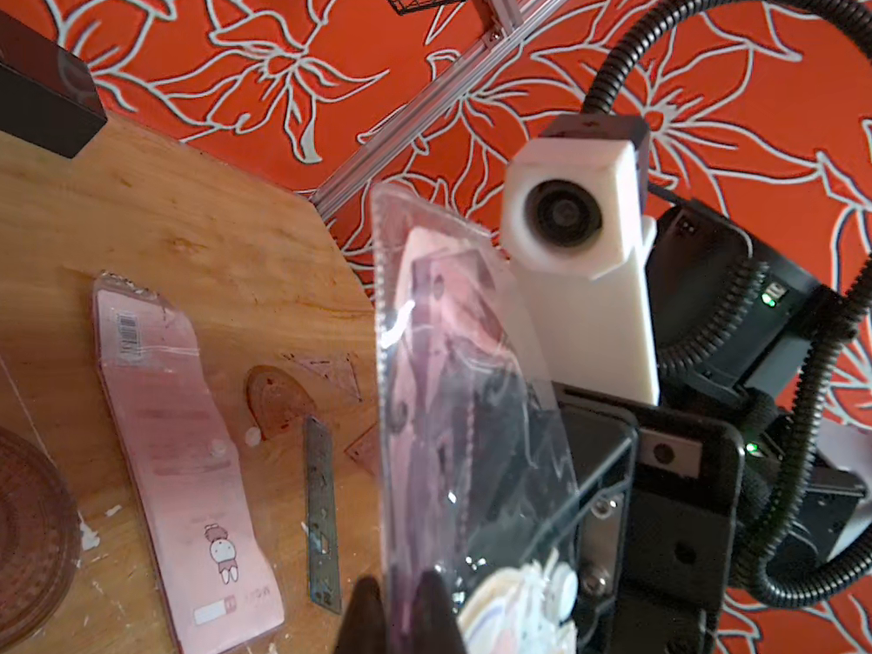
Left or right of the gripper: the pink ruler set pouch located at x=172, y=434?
left
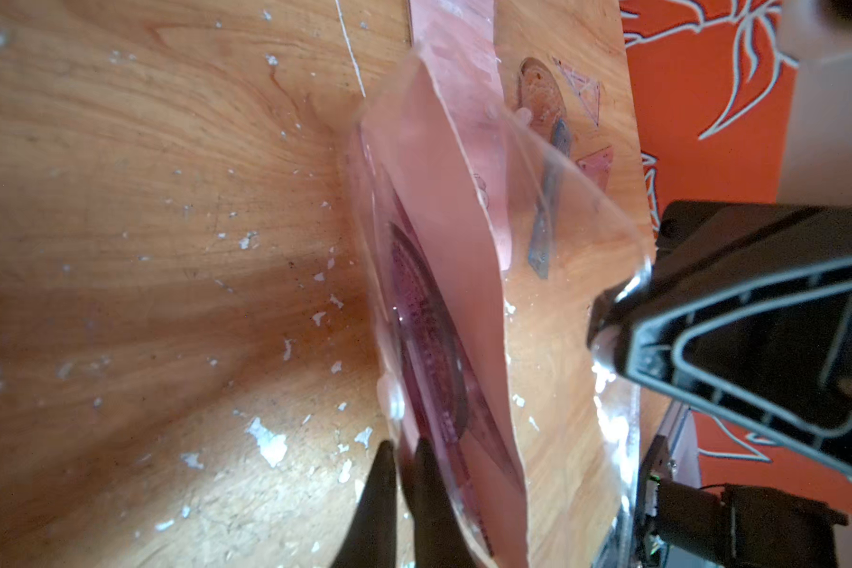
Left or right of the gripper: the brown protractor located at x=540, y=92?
right
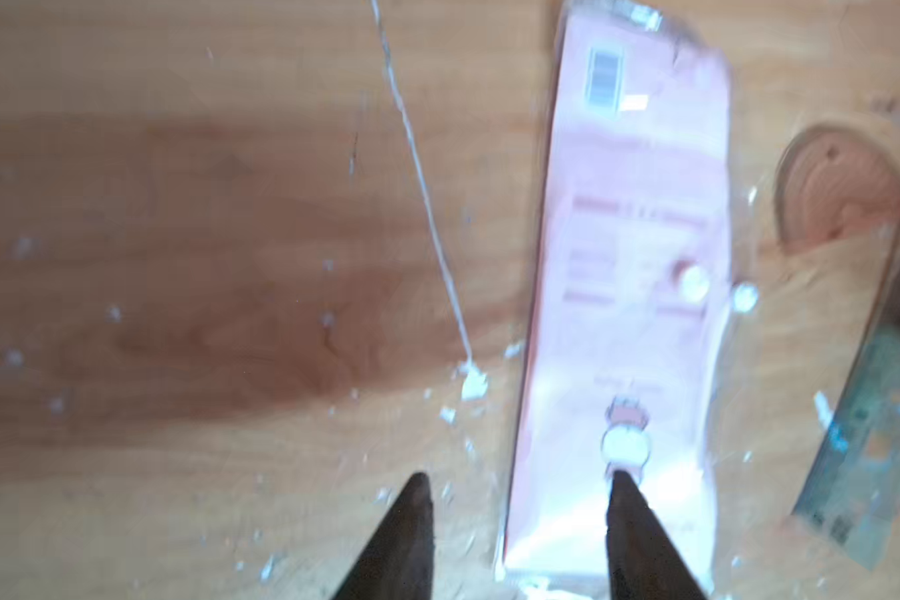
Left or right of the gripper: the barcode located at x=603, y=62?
right
